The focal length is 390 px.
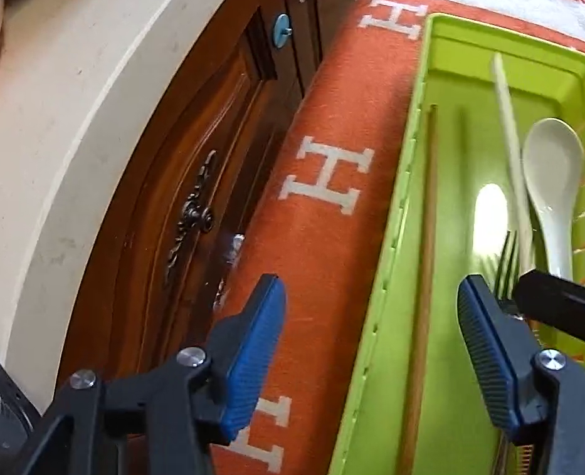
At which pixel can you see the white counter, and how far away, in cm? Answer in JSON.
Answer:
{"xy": [74, 63], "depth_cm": 16.2}

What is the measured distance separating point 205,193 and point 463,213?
0.683 feet

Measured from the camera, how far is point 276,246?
217mm

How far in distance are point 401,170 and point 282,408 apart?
0.136 meters

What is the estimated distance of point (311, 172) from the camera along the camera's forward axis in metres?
0.227

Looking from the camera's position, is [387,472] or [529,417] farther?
[387,472]

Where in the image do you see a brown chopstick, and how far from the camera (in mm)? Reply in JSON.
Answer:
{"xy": [422, 282], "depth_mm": 197}

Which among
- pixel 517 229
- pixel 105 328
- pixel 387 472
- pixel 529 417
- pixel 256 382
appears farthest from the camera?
pixel 105 328

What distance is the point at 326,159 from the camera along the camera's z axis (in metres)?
0.228

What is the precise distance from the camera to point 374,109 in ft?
0.768

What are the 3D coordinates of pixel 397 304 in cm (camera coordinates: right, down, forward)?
(5.4, 3.6, 19.5)

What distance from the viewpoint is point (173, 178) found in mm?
274

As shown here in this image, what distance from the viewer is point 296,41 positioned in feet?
1.347

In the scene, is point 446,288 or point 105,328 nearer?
point 446,288

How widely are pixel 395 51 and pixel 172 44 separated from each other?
0.158 m

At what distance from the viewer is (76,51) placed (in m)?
0.166

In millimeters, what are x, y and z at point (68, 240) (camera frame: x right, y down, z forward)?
(-101, 4, 152)

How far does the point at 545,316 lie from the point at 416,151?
13.2 centimetres

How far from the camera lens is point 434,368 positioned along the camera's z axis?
7.21 inches

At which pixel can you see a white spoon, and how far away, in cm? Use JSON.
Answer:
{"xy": [553, 163], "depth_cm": 18.7}
